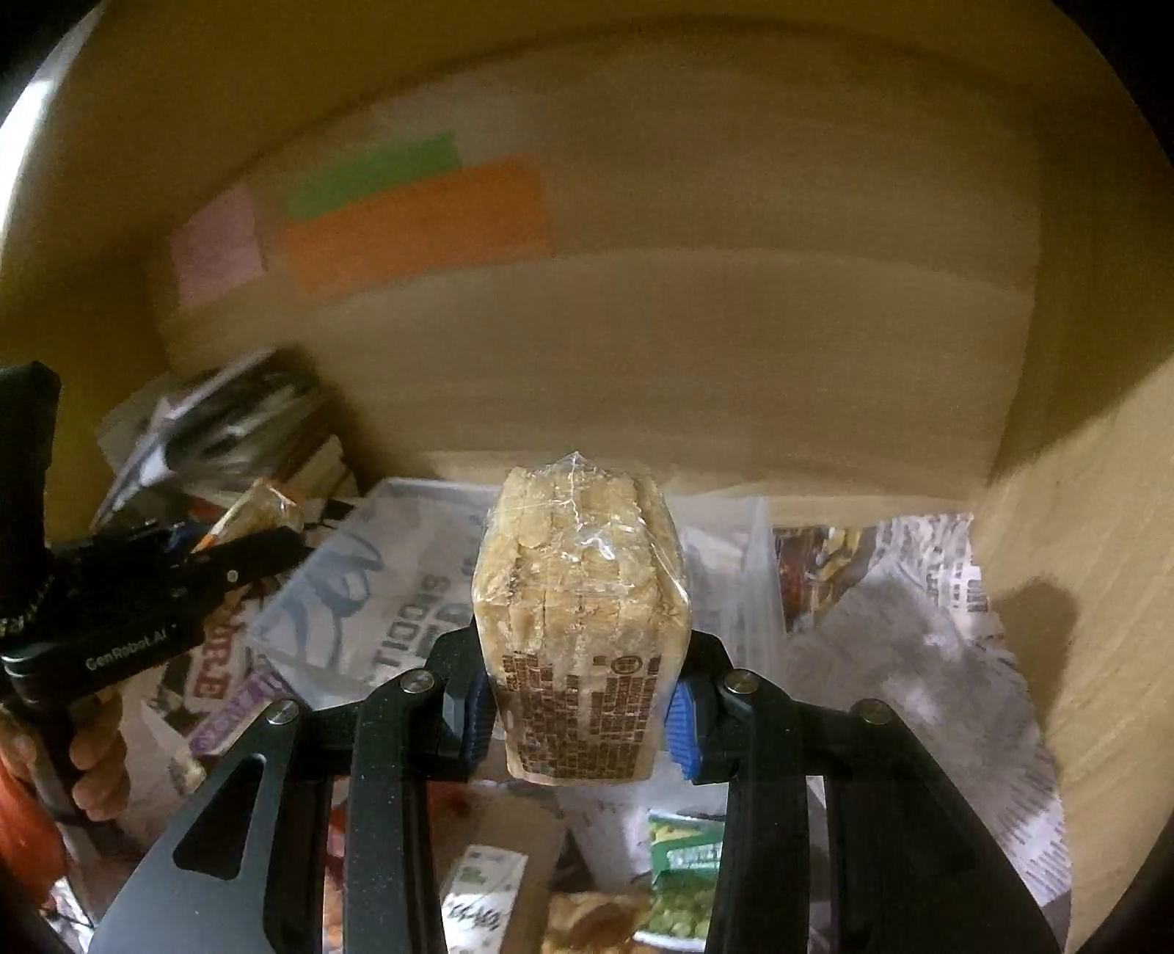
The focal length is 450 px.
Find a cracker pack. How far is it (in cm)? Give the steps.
Position in the image: (580, 624)
Opposite edges: (479, 641), (690, 601)
Size in the image = √((690 − 479)² + (641 − 601)²) = 215 px
True size ≈ 3.9 cm
Depth = focal length × true size / size in the image = 450 × 3.9 / 215 = 8.2 cm
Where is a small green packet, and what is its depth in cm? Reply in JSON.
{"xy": [687, 859], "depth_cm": 13.0}
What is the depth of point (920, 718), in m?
0.172
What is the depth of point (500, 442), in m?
0.320
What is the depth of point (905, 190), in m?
0.155
